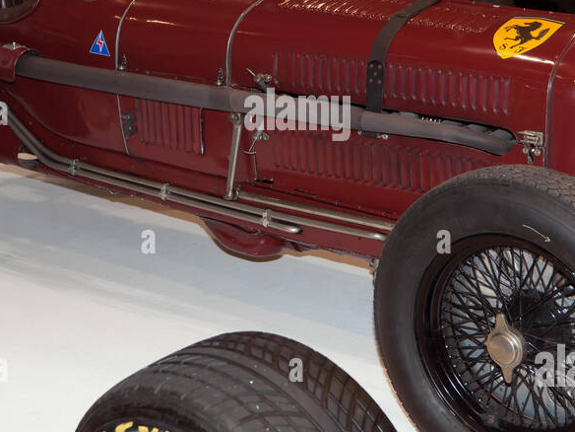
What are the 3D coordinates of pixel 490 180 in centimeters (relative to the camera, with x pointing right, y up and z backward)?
(52, 9, -301)

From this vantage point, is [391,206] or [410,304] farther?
[391,206]

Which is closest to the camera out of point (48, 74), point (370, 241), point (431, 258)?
point (431, 258)

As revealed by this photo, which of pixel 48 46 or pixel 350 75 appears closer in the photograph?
pixel 350 75

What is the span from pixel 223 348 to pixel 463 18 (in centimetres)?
212

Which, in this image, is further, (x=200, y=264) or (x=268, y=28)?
(x=200, y=264)

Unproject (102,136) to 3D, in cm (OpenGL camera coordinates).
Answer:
(-73, 32, -470)

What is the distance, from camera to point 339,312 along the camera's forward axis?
4.45 metres

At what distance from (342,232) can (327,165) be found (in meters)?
0.30

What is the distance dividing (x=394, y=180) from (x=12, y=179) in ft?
9.51

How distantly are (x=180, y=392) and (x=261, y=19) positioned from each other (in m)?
2.51

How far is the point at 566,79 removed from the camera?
11.4 ft

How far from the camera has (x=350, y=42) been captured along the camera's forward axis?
155 inches

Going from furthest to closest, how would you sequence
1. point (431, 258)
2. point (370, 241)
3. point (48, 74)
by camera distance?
point (48, 74) → point (370, 241) → point (431, 258)

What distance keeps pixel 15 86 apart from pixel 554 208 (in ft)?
9.00

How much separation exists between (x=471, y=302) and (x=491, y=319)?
75 millimetres

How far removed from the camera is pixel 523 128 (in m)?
3.57

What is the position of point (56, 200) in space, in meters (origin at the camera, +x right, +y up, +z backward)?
(-1.14, 0.08, -5.86)

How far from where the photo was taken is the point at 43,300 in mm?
4587

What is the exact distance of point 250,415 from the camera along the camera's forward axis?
72.3 inches

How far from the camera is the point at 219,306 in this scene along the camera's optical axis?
177 inches

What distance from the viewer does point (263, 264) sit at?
16.3ft

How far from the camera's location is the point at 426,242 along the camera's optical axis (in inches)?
123
